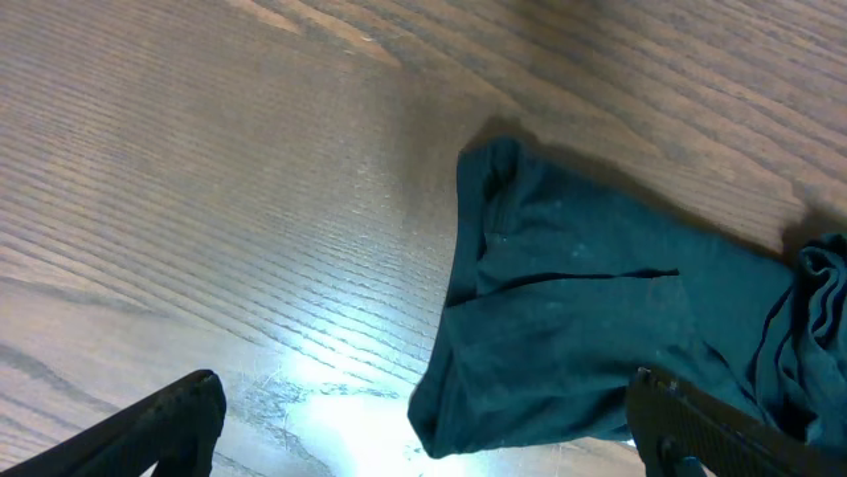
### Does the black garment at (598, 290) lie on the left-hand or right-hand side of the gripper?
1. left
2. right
2

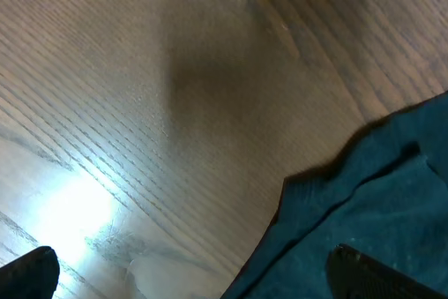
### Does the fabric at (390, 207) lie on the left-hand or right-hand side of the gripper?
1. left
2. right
2

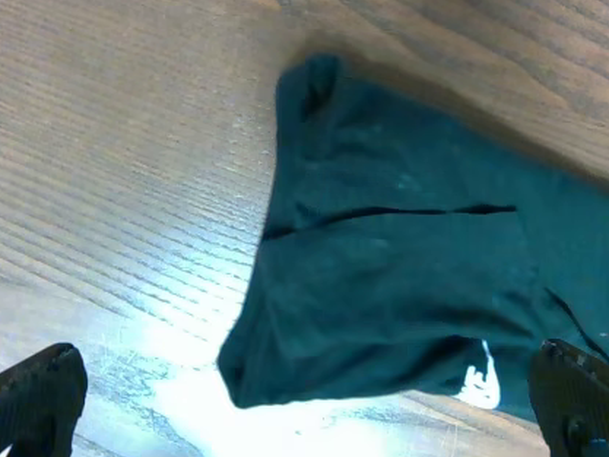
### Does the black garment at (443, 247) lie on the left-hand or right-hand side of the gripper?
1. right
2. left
1

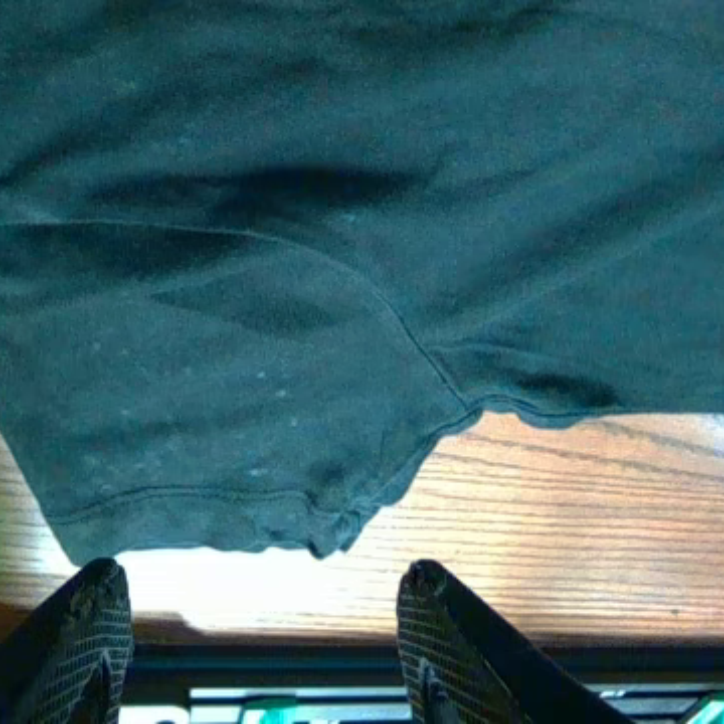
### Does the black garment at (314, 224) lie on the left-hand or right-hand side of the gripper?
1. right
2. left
1

